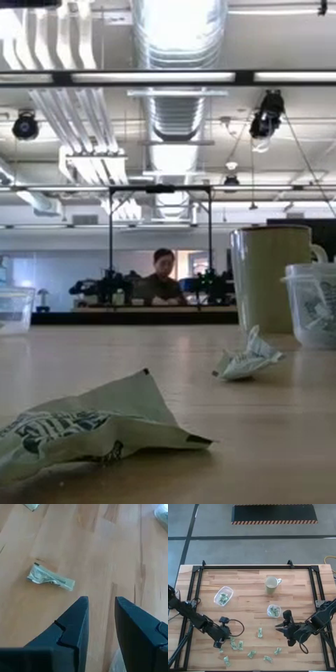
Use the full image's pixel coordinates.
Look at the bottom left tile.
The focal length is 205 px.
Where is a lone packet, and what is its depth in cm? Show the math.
Pixel: (50, 578)
Edges: (30, 570), (72, 590)
Size in the image = sqrt((72 - 30)**2 + (590 - 570)**2) = 47 px
Actual size ~ 6.1 cm
Distance = focal length * actual size / size in the image = 205 * 6.1 / 47 = 26.6 cm
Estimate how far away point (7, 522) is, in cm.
28.6
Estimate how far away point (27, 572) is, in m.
0.265
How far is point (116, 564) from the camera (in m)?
0.343
